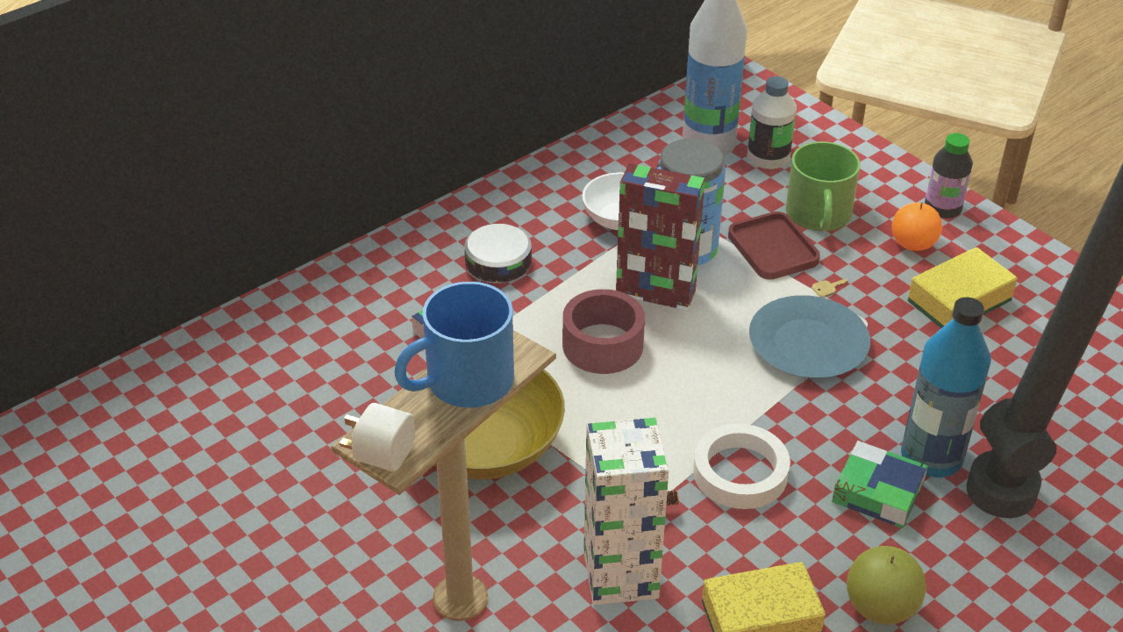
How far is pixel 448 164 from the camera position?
210.5 cm

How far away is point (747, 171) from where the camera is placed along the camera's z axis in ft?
6.845

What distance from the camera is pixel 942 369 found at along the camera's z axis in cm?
157.2

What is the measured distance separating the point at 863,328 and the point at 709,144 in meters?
0.297

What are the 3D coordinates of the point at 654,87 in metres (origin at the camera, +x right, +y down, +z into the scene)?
(0.144, -0.351, 2.320)

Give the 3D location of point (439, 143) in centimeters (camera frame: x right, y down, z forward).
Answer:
(-16.7, -23.6, 207.1)

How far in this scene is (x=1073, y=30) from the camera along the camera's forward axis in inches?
159.06

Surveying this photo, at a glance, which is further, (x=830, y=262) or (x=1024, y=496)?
(x=830, y=262)

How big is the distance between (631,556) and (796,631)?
0.180 metres

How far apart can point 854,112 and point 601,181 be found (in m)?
1.639

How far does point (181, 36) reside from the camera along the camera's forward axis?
1.700 m

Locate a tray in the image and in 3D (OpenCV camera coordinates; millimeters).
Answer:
(774, 245), at (277, -92, 1963)

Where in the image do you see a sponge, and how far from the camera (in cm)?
[959,283], 185.6 cm

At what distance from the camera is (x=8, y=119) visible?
1.611 m

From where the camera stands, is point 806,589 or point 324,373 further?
point 324,373

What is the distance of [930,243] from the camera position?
193.4 cm

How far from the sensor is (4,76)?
1582 mm

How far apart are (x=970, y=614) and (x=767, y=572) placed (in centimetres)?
21.3

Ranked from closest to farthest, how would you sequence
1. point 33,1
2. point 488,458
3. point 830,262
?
1. point 488,458
2. point 830,262
3. point 33,1
